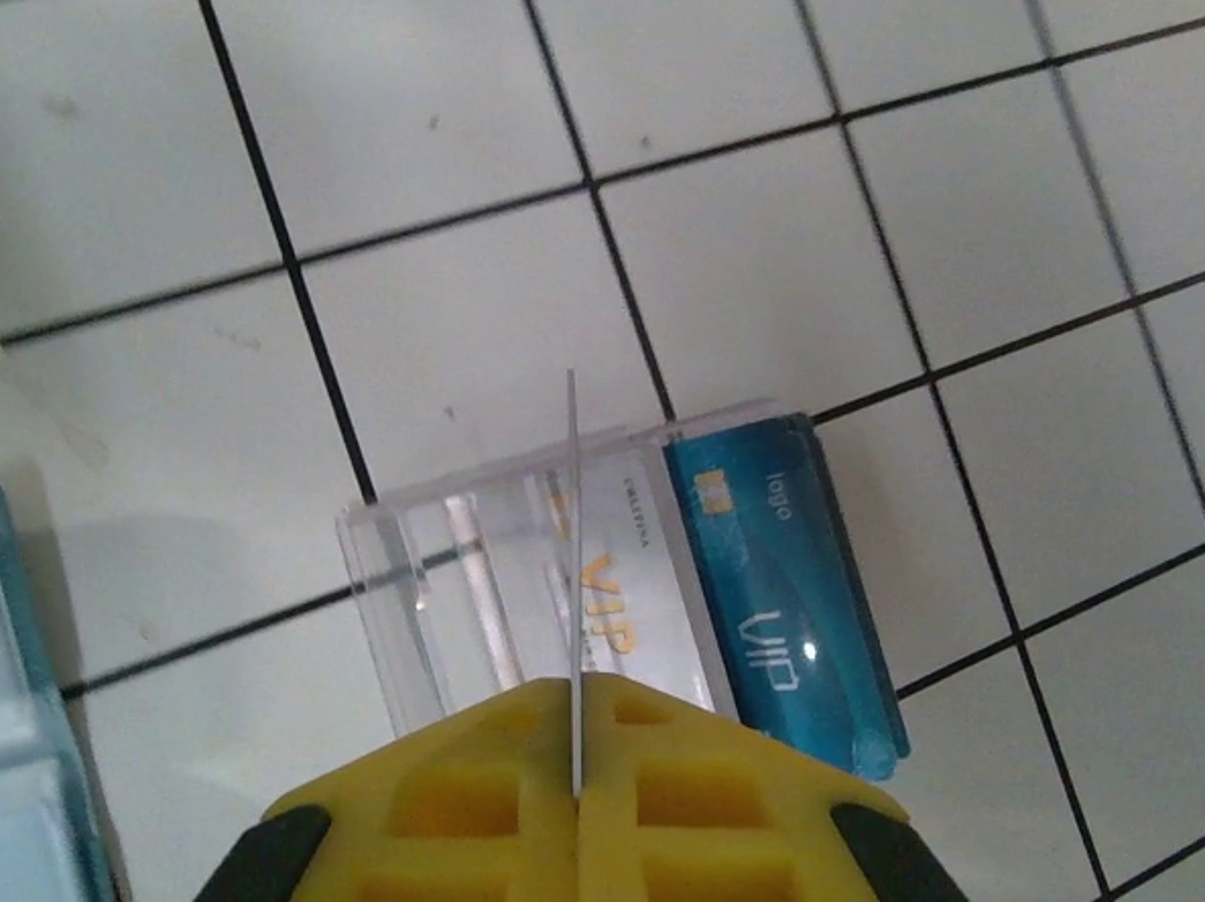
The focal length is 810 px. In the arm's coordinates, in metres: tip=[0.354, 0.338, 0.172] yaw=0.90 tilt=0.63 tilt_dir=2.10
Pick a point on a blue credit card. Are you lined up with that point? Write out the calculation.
Blue credit card: pixel (765, 525)
Going straight down, the gripper lands at: (436, 600)
Offset right in the picture ≈ 0.075 m
Offset up in the picture ≈ 0.021 m
Picture right, in the arm's axes = (cos(yaw), sin(yaw)) = (cos(0.90), sin(0.90)) = (0.622, 0.783)
Picture up, in the arm's axes = (-sin(yaw), cos(yaw)) = (-0.783, 0.622)
Move = offset right · picture right + offset up · picture up = 0.075 · (0.622, 0.783) + 0.021 · (-0.783, 0.622) = (0.030, 0.072) m
New position = tip + move = (0.354, 0.338) + (0.030, 0.072) = (0.384, 0.410) m
Length of the move = √(0.030² + 0.072²) = 0.078 m
Lined up (within 0.02 m)? 0.078 ≥ 0.02, so no
